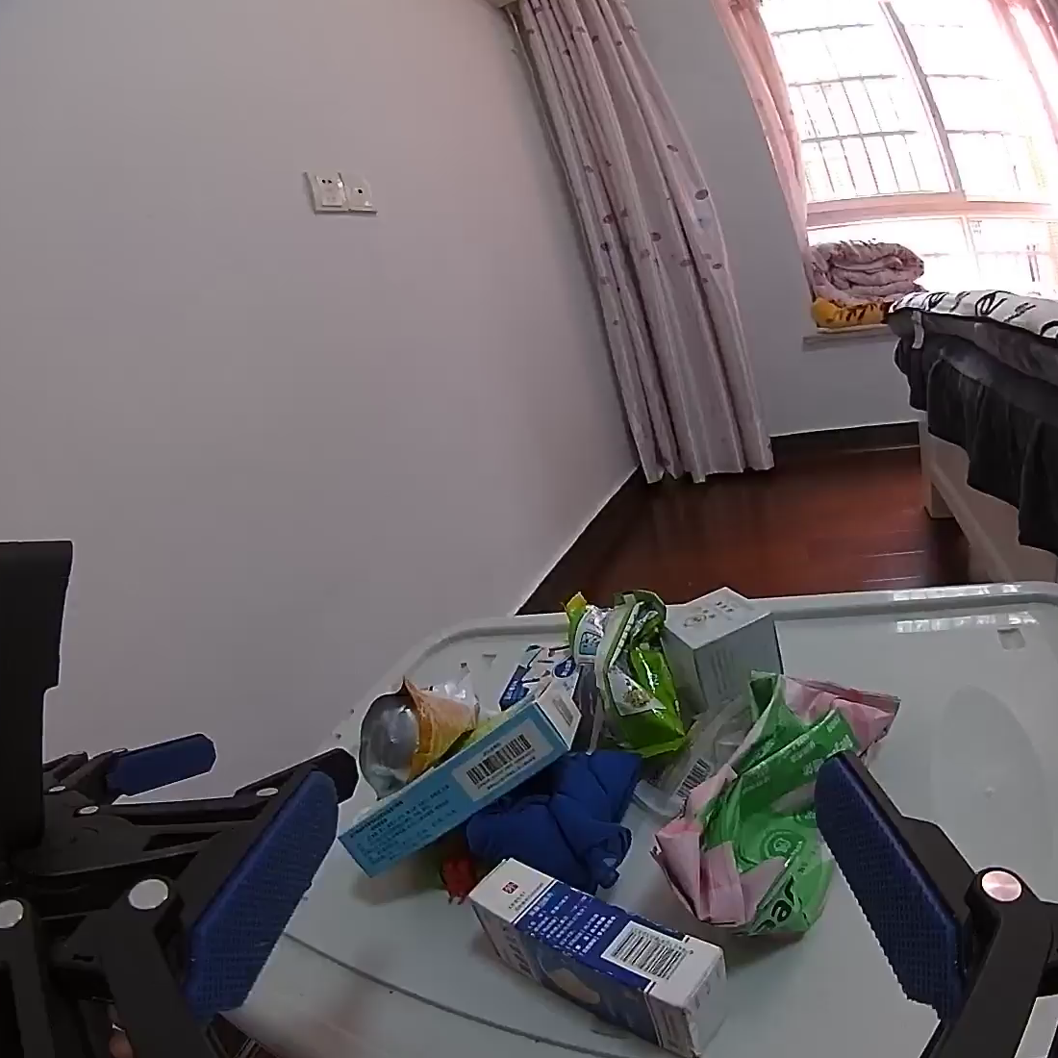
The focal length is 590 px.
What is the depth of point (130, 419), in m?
0.505
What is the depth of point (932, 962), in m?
0.060
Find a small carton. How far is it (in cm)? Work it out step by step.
Pixel: (530, 736)
Endpoints: (450, 755), (486, 804)
Size in pixels = sqrt((486 - 450)**2 + (804 - 755)**2) = 61 px
Physical size ~ 3.1 cm
Distance = focal length * physical size / size in pixels = 590 * 3.1 / 61 = 30.0 cm
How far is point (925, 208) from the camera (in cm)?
168.3
